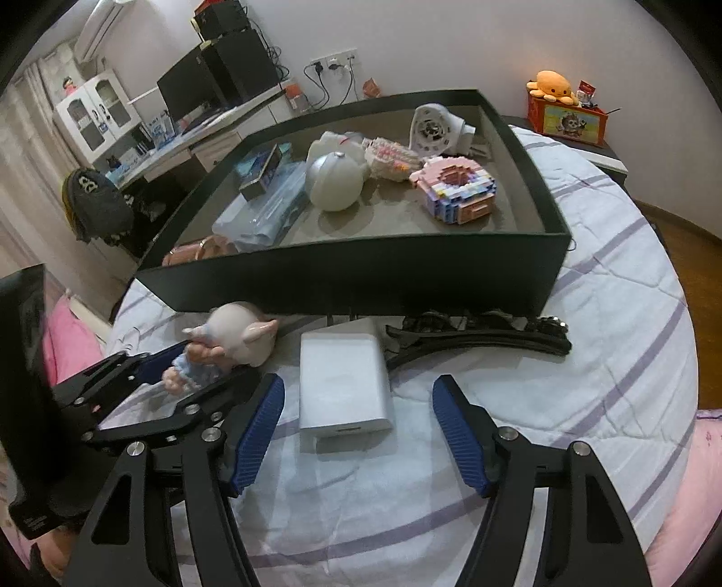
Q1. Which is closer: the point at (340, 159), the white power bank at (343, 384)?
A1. The white power bank at (343, 384), it seems.

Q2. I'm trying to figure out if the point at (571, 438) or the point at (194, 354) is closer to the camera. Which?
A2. The point at (571, 438), it seems.

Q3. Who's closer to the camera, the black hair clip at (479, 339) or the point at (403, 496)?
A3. The point at (403, 496), by the look of it.

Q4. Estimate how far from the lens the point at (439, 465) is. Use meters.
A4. Roughly 0.101 m.

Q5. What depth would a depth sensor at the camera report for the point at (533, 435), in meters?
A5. The point at (533, 435) sits about 0.094 m away.

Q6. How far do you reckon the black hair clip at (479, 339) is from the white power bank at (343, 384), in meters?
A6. 0.066 m

